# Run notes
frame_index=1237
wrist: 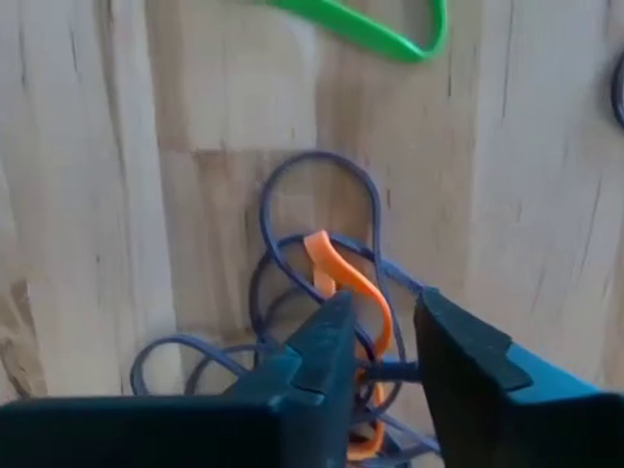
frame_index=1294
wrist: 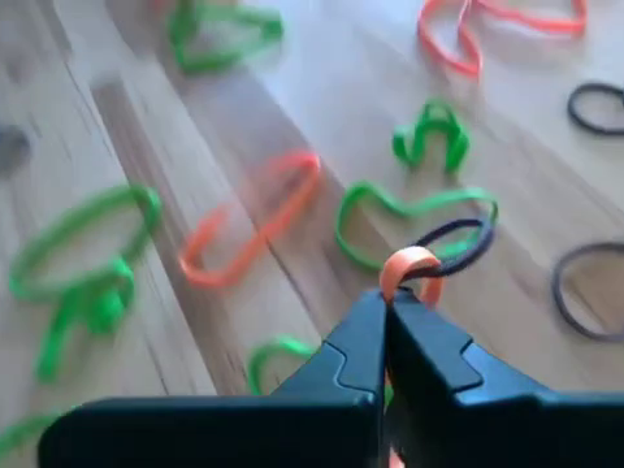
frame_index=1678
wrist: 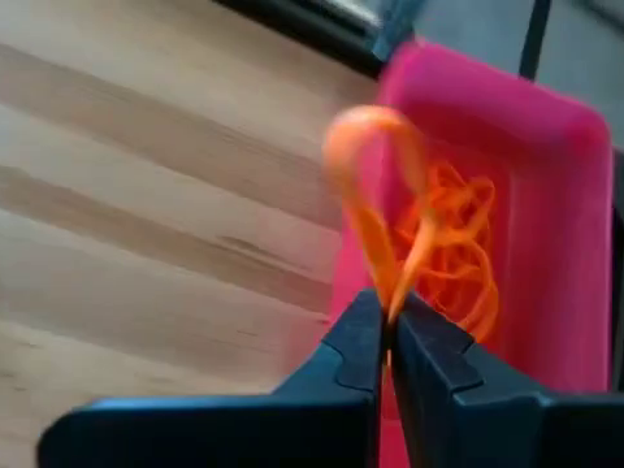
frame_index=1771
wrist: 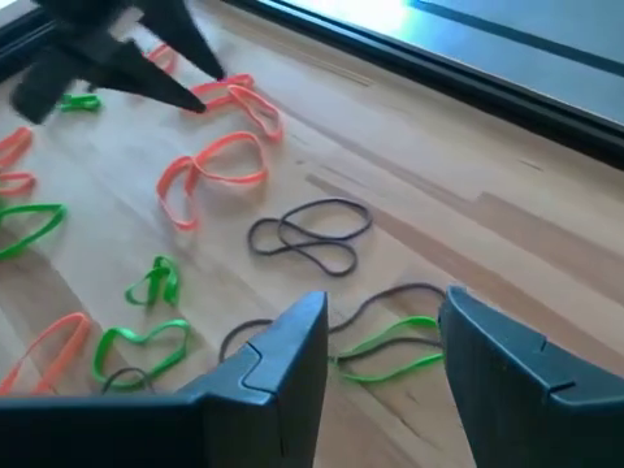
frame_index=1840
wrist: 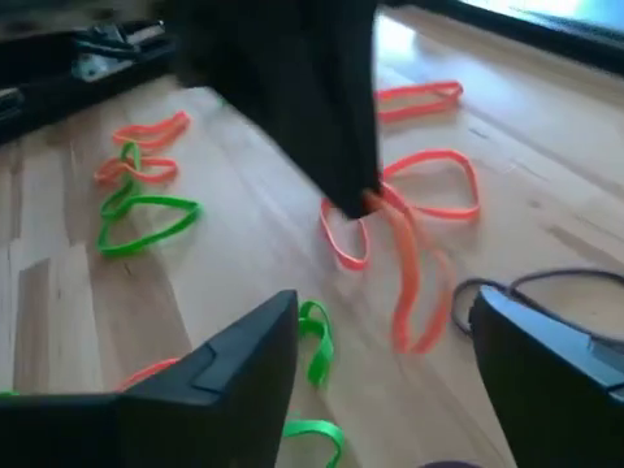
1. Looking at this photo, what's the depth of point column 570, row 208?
0.20 m
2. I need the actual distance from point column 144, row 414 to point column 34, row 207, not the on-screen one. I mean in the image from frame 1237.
0.12 m
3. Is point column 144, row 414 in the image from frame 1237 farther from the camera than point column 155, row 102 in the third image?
No
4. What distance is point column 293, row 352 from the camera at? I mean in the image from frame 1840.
0.10 m
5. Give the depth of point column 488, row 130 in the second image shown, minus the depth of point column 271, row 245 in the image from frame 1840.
-0.05 m
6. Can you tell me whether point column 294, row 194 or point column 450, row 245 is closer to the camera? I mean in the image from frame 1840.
Point column 450, row 245
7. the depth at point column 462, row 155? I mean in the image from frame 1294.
0.19 m
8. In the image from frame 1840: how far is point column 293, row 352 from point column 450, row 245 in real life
0.14 m
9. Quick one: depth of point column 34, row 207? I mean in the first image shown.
0.13 m
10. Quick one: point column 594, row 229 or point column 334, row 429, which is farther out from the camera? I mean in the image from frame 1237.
Point column 594, row 229
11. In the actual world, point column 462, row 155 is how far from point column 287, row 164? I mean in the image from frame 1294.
0.08 m
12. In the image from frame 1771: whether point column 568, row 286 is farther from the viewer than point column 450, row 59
No
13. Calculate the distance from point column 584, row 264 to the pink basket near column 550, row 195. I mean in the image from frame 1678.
0.05 m
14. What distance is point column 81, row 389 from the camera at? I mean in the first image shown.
0.14 m
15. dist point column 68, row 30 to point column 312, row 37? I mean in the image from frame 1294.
0.18 m
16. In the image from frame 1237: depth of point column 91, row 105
0.12 m
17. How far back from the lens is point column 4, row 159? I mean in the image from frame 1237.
0.13 m
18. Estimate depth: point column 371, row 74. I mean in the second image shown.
0.23 m
